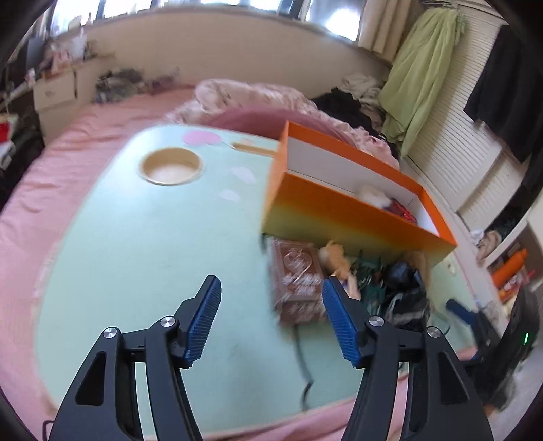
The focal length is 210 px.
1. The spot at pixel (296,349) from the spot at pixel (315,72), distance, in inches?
approx. 55.8 inches
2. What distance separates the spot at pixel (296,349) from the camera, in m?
approx. 0.137 meters
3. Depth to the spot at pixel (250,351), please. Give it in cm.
approx. 12.7 centimeters
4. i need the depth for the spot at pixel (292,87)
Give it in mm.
approx. 1101 millimeters
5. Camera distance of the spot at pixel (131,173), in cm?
approx. 19.8 centimeters
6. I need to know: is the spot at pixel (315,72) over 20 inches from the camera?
yes
